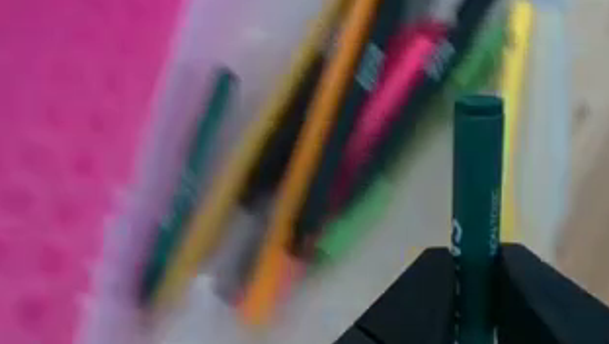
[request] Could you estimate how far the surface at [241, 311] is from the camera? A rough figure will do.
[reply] 8in.
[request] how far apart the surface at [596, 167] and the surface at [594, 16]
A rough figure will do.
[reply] 3in.
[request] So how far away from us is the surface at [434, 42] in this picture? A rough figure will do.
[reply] 9in.
